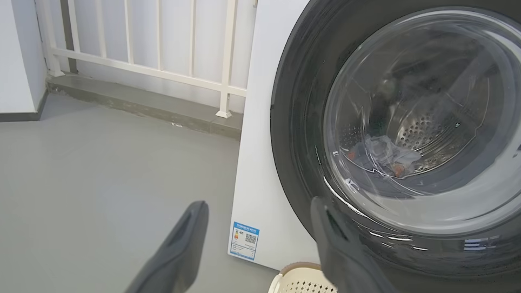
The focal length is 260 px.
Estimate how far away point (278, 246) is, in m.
0.580
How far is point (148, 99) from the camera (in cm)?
124.7
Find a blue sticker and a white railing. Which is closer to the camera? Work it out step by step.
Blue sticker: at (245, 234), depth ≈ 58.7 cm
White railing: at (228, 90), depth ≈ 115.3 cm
Depths: 58.7 < 115.3
Answer: blue sticker
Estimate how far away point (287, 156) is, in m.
0.456
